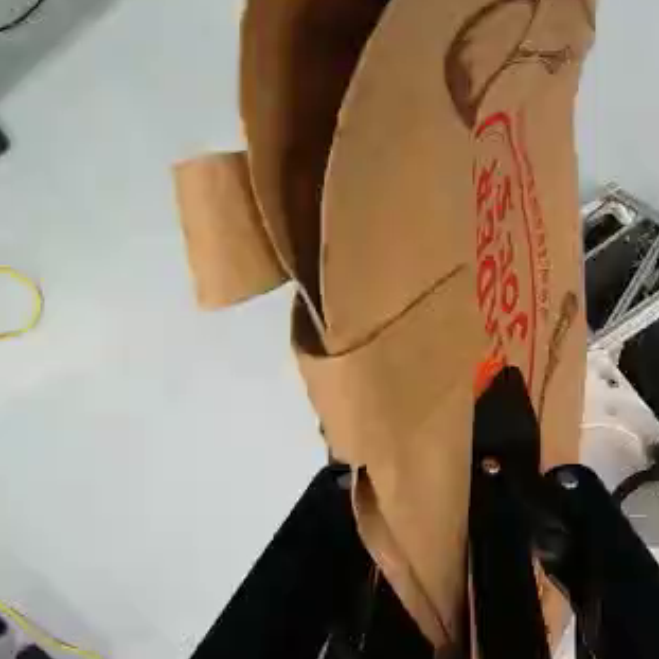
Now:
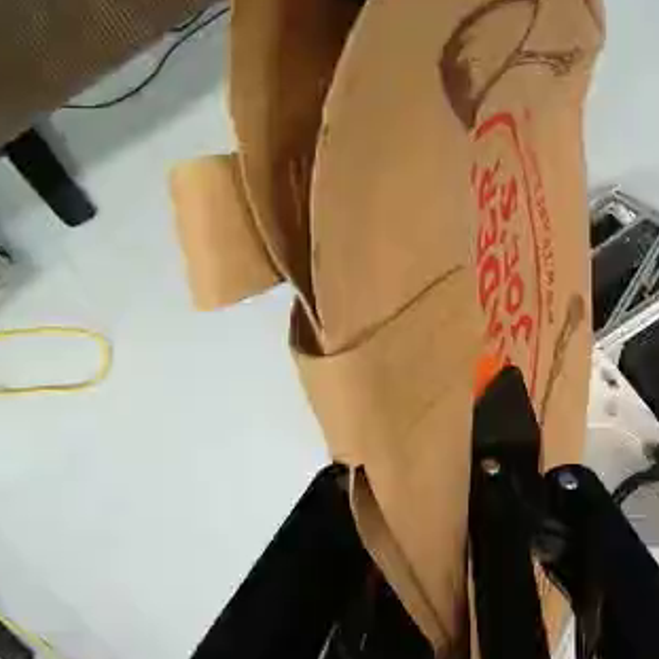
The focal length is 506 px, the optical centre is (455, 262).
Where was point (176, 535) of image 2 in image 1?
[131, 487]
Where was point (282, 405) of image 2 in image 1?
[221, 339]
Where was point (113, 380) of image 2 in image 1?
[47, 324]
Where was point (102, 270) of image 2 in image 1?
[23, 205]
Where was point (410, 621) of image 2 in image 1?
on the gripper
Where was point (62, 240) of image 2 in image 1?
out of view
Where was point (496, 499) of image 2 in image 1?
on the gripper
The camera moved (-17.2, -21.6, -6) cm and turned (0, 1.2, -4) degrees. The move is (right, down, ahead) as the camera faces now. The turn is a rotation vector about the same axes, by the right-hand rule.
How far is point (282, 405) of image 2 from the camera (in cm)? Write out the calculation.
Same point in image 1: (221, 339)
Lens distortion: small
With the camera's turn undone = (221, 339) rotated by (0, -1.2, 4) degrees = (203, 323)
Disparity in y = 323 - 405 = -82 px
Pixels from centre = 323 - 262 = 61 px
Depth = (focal length * move down - pixels from centre * move ahead) / disparity = (506 * (-21.6) - 61 * (-6)) / (-82) = (-10929.6 - (-366)) / (-82) = -10563.6 / (-82) = 128.8 cm
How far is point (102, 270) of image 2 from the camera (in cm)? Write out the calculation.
Same point in image 1: (23, 205)
Lens distortion: small
With the camera's turn undone = (23, 205) rotated by (0, -1.2, 4) degrees = (10, 173)
Disparity in y = 173 - 270 = -97 px
Pixels from centre = 173 - 262 = -89 px
Depth = (focal length * move down - pixels from centre * move ahead) / disparity = (506 * (-21.6) - (-89) * (-6)) / (-97) = (-10929.6 - 534) / (-97) = -11463.6 / (-97) = 118.2 cm
